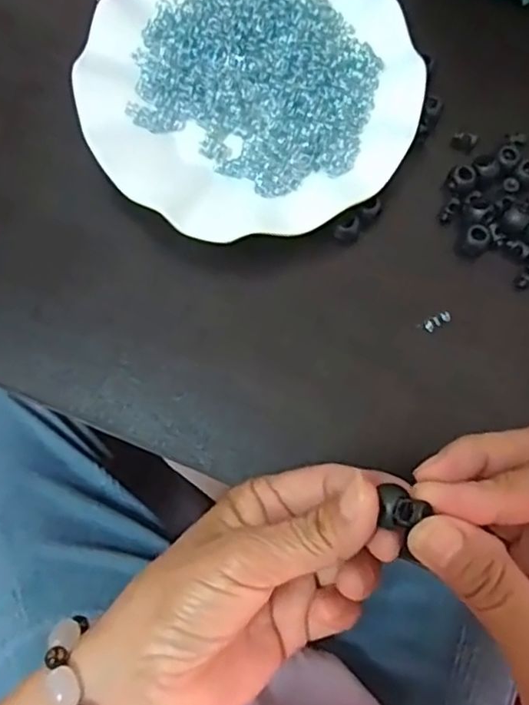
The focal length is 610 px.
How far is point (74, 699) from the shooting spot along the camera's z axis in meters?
0.22

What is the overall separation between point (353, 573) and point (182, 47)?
290mm

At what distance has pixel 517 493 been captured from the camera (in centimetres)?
20.1

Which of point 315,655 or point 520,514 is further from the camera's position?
point 315,655

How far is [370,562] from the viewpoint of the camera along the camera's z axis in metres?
0.23

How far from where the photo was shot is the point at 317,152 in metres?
0.33

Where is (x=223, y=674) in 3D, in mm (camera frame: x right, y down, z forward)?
(-15, 121, 233)

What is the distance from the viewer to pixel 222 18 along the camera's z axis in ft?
1.13

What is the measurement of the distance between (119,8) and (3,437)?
350mm

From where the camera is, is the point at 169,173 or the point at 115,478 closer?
the point at 169,173

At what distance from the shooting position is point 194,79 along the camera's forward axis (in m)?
0.34

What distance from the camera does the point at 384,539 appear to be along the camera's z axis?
221mm

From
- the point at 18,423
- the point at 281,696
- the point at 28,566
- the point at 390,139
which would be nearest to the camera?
the point at 390,139

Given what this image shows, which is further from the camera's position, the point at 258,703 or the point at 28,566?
the point at 28,566

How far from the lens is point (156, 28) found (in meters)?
0.35

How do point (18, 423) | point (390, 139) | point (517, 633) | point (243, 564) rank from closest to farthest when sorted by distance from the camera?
point (517, 633)
point (243, 564)
point (390, 139)
point (18, 423)

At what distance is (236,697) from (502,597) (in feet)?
0.36

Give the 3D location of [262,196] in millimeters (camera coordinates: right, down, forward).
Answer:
(-1, -83, 325)

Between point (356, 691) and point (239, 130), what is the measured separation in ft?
1.13

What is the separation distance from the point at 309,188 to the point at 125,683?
9.55 inches

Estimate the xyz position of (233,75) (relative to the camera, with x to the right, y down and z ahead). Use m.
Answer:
(-0.018, -0.156, 0.341)

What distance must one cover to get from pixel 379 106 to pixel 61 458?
1.233 feet

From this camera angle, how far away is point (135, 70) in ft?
1.12
